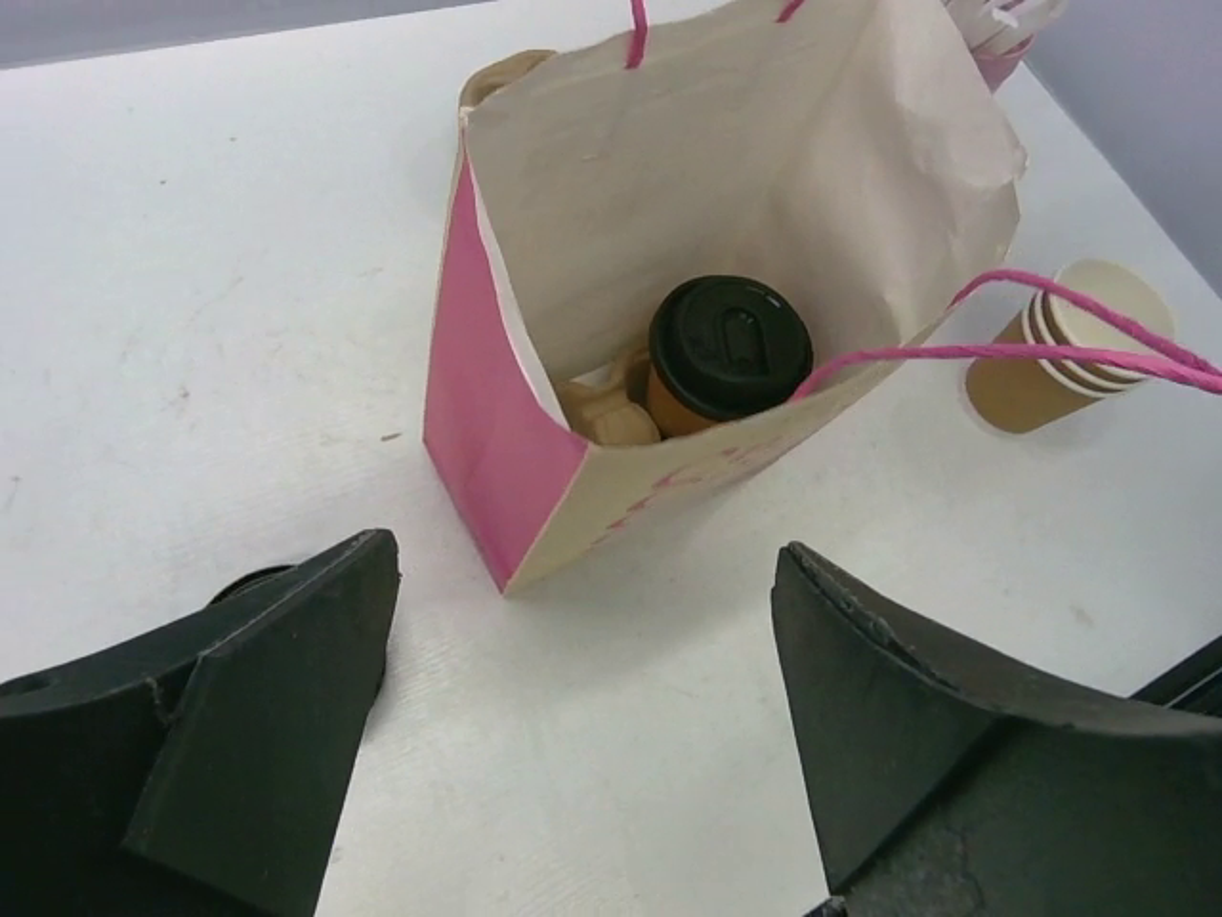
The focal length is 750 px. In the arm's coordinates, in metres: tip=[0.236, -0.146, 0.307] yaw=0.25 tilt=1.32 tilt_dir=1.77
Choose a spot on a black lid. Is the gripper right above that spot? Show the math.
Black lid: pixel (732, 352)
Where the gripper would land: (494, 716)
Offset right in the image ≈ 0.102 m
Offset up in the image ≈ 0.171 m
Image right, in the arm's axes = (cos(yaw), sin(yaw)) = (cos(0.25), sin(0.25)) = (0.969, 0.247)
Image up, in the arm's axes = (-sin(yaw), cos(yaw)) = (-0.247, 0.969)
Move = offset right × image right + offset up × image up = 0.102 × (0.969, 0.247) + 0.171 × (-0.247, 0.969) = (0.057, 0.191) m
Target = tip + move = (0.236, -0.146) + (0.057, 0.191) = (0.293, 0.045) m
Length of the move = √(0.057² + 0.191²) = 0.199 m
Lined up (within 0.02 m)? 0.199 ≥ 0.02, so no
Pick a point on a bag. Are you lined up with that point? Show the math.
Bag: pixel (821, 148)
Where the gripper would land: (494, 716)
Offset right in the image ≈ 0.125 m
Offset up in the image ≈ 0.243 m
Image right, in the arm's axes = (cos(yaw), sin(yaw)) = (cos(0.25), sin(0.25)) = (0.969, 0.247)
Image up, in the arm's axes = (-sin(yaw), cos(yaw)) = (-0.247, 0.969)
Move = offset right × image right + offset up × image up = 0.125 × (0.969, 0.247) + 0.243 × (-0.247, 0.969) = (0.061, 0.266) m
Target = tip + move = (0.236, -0.146) + (0.061, 0.266) = (0.297, 0.120) m
Length of the move = √(0.061² + 0.266²) = 0.273 m
Lined up (within 0.02 m)? 0.273 ≥ 0.02, so no
